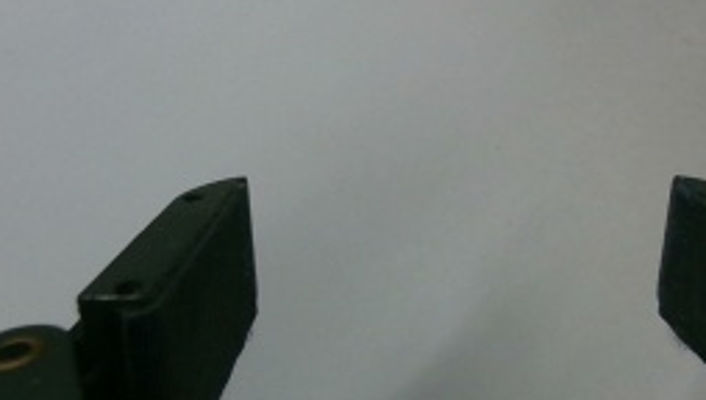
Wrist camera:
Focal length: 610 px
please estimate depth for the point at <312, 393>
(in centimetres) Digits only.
15.4
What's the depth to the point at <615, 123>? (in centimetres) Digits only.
19.2
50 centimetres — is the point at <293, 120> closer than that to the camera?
Yes
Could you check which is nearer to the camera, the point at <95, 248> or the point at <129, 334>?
point at <129, 334>
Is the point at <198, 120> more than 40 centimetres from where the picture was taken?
No
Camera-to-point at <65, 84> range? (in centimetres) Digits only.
23.8
